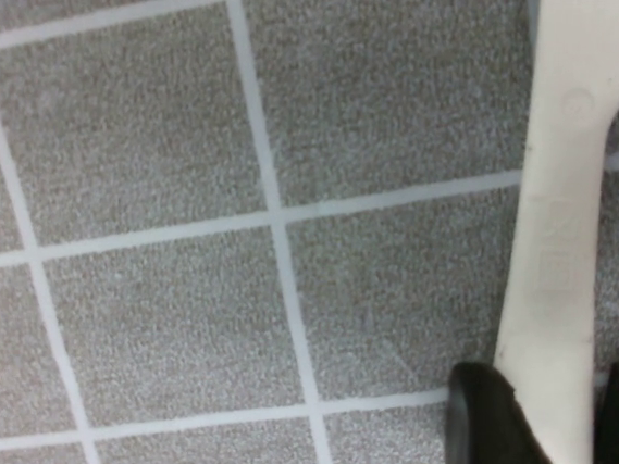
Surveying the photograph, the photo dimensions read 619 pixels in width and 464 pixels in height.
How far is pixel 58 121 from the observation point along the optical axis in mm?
128

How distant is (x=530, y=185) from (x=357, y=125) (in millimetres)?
32

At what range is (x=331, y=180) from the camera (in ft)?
0.401

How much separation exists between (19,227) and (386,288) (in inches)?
2.98

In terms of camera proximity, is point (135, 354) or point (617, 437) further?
point (135, 354)

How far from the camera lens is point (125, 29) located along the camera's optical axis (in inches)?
4.81

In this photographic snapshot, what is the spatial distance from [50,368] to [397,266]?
0.078 metres

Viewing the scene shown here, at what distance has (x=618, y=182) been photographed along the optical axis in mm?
116

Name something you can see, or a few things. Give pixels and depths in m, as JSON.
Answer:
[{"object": "white knife", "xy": [568, 224], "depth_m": 0.114}]

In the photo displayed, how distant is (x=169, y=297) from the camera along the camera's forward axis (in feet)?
0.435

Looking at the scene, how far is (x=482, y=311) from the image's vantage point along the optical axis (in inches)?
4.83

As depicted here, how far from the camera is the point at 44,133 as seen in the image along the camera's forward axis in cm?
12.9

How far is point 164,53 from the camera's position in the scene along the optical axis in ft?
0.400

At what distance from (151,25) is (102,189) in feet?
0.108

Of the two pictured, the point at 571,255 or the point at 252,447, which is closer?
the point at 571,255

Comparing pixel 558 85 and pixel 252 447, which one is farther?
pixel 252 447

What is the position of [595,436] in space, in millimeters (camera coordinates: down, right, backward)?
(37, 51, -120)

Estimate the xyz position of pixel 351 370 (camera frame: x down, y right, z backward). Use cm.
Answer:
(2.7, 0.8, -13.0)
